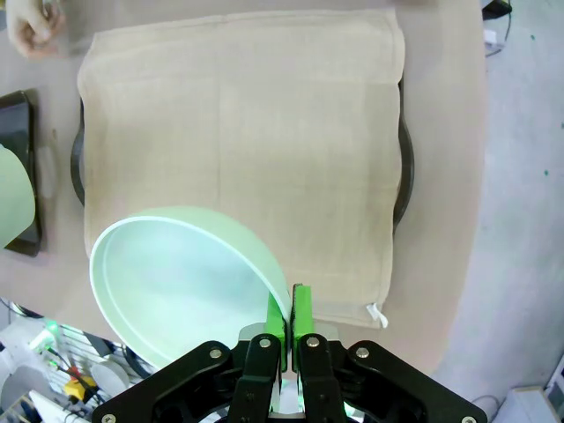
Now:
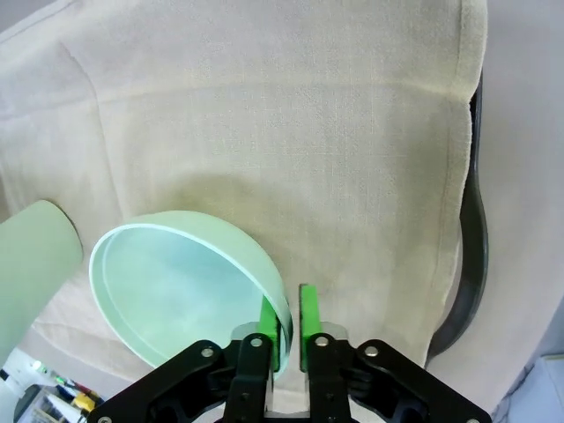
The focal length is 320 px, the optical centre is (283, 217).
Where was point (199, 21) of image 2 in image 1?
[285, 48]
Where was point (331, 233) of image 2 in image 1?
[335, 151]
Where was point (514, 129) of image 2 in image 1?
[423, 104]
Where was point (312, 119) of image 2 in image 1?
[329, 96]
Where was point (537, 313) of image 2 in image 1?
[460, 217]
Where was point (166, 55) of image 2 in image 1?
[264, 61]
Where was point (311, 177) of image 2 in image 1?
[327, 122]
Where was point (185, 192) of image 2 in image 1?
[261, 129]
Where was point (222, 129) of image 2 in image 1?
[287, 98]
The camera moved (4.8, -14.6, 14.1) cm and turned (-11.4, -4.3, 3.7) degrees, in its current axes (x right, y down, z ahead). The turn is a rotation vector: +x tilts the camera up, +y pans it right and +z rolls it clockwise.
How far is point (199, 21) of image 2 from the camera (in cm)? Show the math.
Same point in image 1: (285, 48)
Lens distortion: too large to triangulate
Depth by eye ≈ 12.2 cm
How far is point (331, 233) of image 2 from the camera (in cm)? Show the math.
Same point in image 1: (335, 151)
Lens distortion: small
With the camera's turn undone = (335, 151) rotated by (11.4, 4.3, -3.7) degrees = (357, 75)
Parallax in y = 75 − 233 = -158 px
Pixels from centre = 75 − 217 = -142 px
Depth = (focal length × move down − pixels from centre × move ahead) / parallax = (320 × (-14.6) − (-142) × 14.1) / (-158) = (-4672 − (-2002.2)) / (-158) = -2669.8 / (-158) = 16.9 cm
